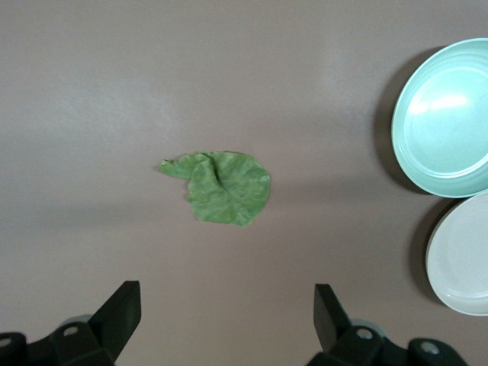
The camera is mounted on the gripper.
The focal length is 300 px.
From the tips of the fingers, how far forward along the approach axis is the lettuce?
Around 0.236 m.
Along the gripper's pointing direction, how far is the fingertip plane from the beige-pink plate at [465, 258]?
Around 0.266 m.
Where's the lettuce relative to the claw, left or right?
Left.
For alignment with the lettuce, how much vertical motion in the tool frame does the gripper need?
Up: 0.042 m.
Should the TCP slide left or right to align with the beige-pink plate?
Right.
